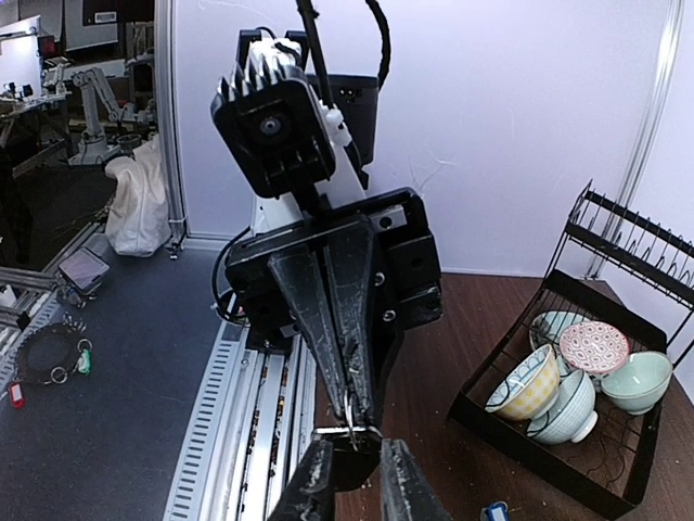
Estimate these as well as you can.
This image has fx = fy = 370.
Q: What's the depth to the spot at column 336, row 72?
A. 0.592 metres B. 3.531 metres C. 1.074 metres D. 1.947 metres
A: A
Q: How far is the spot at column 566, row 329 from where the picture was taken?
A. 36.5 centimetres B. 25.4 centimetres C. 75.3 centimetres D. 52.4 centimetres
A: D
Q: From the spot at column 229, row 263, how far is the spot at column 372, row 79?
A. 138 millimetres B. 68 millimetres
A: A
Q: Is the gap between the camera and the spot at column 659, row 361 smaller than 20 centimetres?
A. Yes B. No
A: B
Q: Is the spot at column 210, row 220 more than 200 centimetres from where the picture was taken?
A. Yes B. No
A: B
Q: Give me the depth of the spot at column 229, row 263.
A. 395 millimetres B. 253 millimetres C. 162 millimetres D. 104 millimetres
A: C
